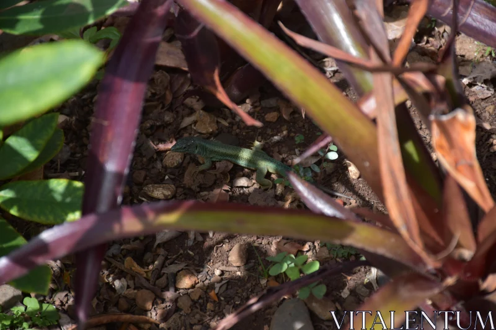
From the camera's viewpoint, the farther of the lizard at (236, 158) and the tiny green plant at (296, 271) is the lizard.
The direct distance between the dark green leaf at (47, 151) and the rock at (160, 191) works out to 11.8cm.
From the viewpoint of this photo, the rock at (160, 191) is 56.9cm away.
Along the camera's viewing axis, the dark green leaf at (47, 151) is 48.6cm out.
As far as I can tell, the surface at (355, 281) is 48.8cm from the camera.
